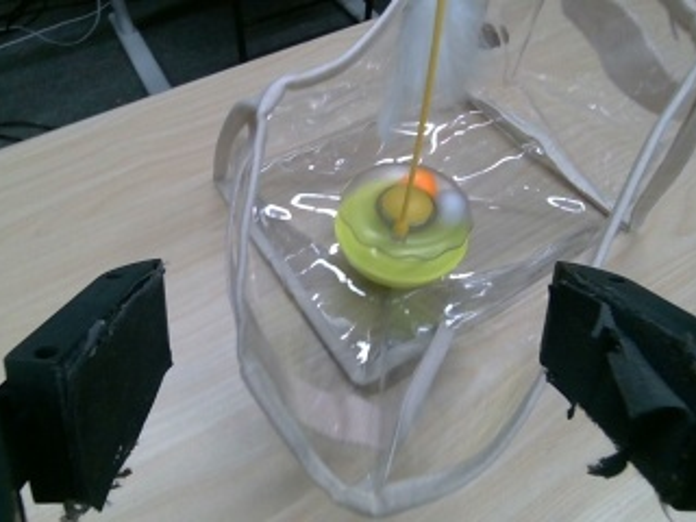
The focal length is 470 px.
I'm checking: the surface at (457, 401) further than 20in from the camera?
No.
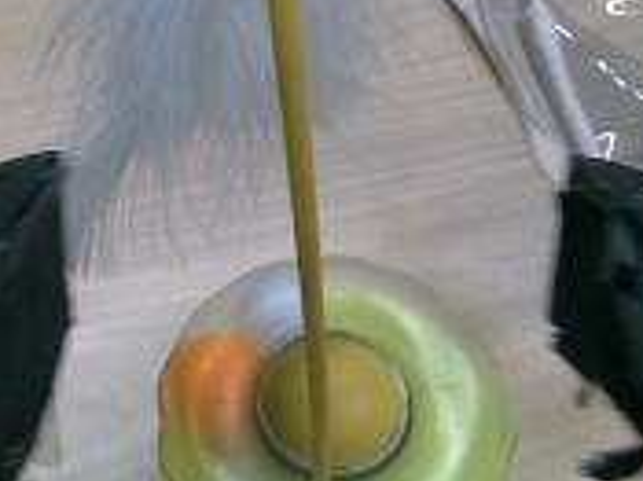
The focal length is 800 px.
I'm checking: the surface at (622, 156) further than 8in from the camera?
Yes.
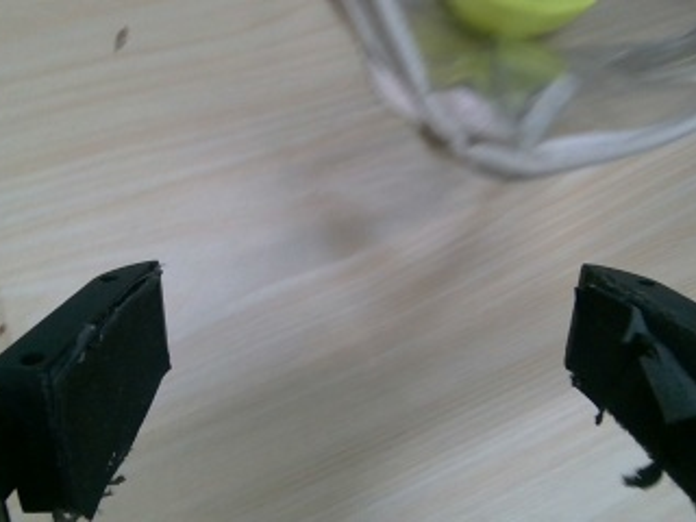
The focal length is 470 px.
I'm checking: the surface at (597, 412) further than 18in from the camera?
No.
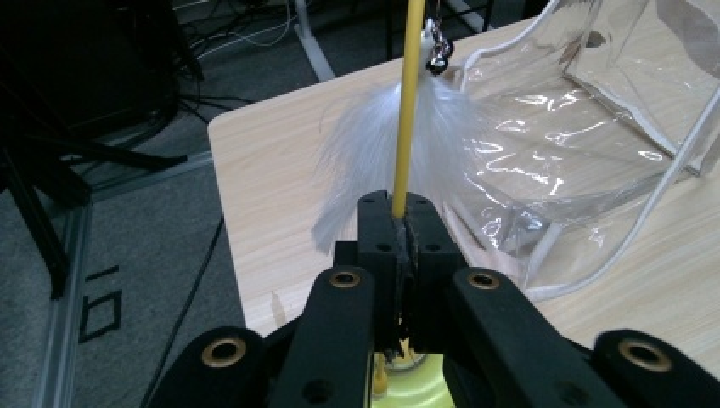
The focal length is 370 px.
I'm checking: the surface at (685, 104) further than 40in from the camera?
No.
